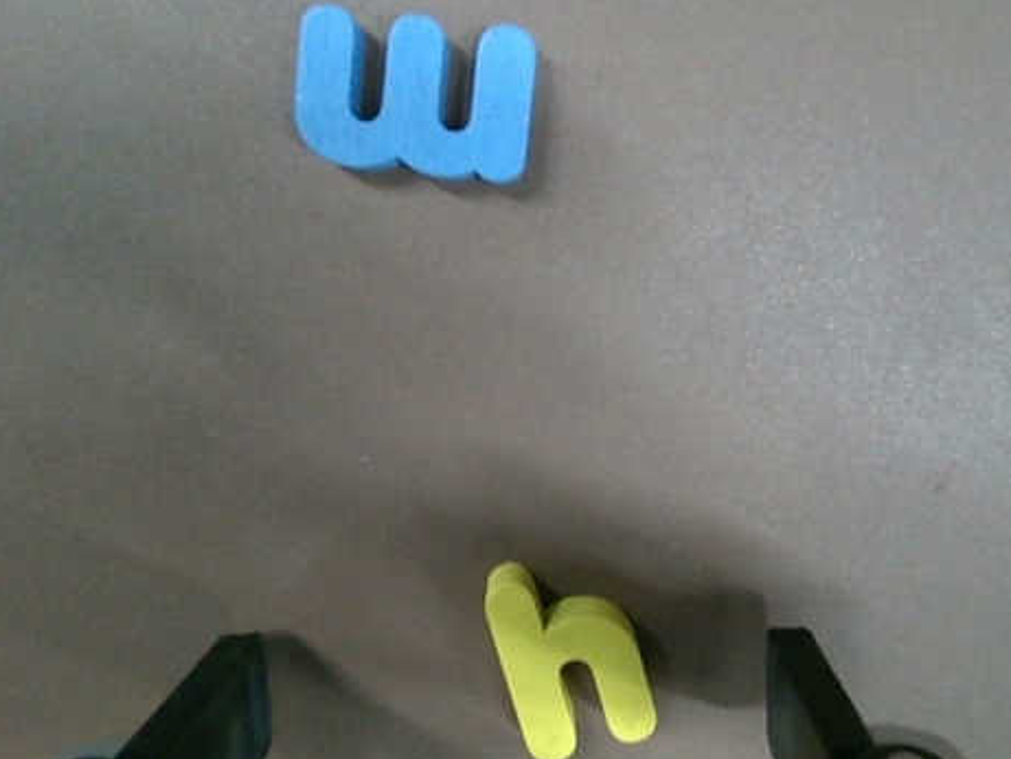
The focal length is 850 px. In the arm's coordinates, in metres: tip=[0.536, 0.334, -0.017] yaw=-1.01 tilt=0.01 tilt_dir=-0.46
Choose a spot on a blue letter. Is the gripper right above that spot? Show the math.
Blue letter: pixel (415, 95)
Spot straight below the gripper: (519, 643)
Error right in the image ≈ -0.014 m
Error up in the image ≈ 0.101 m
Image right, in the arm's axes = (cos(yaw), sin(yaw)) = (cos(-1.01), sin(-1.01)) = (0.532, -0.847)
Image up, in the arm's axes = (-sin(yaw), cos(yaw)) = (0.847, 0.532)
Move = error right · image right + error up · image up = -0.014 · (0.532, -0.847) + 0.101 · (0.847, 0.532) = (0.078, 0.066) m
Target = tip + move = (0.536, 0.334) + (0.078, 0.066) = (0.614, 0.400) m
Length of the move = √(0.078² + 0.066²) = 0.102 m
Lined up (within 0.02 m)? 0.102 ≥ 0.02, so no
